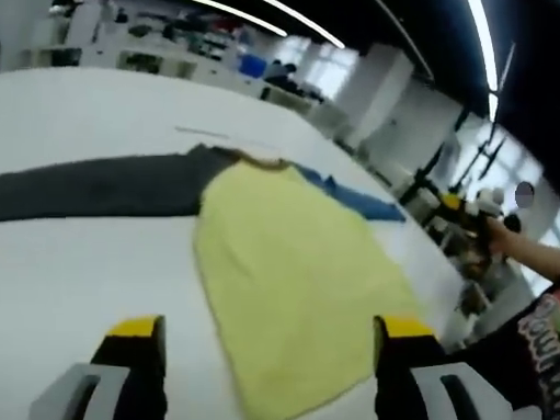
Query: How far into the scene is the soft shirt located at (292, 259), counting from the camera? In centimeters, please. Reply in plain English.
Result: The camera sees the soft shirt located at (292, 259) at a depth of 28.2 centimeters.
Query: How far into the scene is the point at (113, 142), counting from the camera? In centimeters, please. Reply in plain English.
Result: The camera sees the point at (113, 142) at a depth of 29.3 centimeters.
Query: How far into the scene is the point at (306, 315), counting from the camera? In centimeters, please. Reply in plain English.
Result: The camera sees the point at (306, 315) at a depth of 22.4 centimeters.
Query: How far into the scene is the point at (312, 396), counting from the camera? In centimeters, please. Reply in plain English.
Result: The camera sees the point at (312, 396) at a depth of 15.3 centimeters.
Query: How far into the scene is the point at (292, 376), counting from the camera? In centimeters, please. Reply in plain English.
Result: The camera sees the point at (292, 376) at a depth of 16.2 centimeters.
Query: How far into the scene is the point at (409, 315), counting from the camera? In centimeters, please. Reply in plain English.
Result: The camera sees the point at (409, 315) at a depth of 30.2 centimeters.
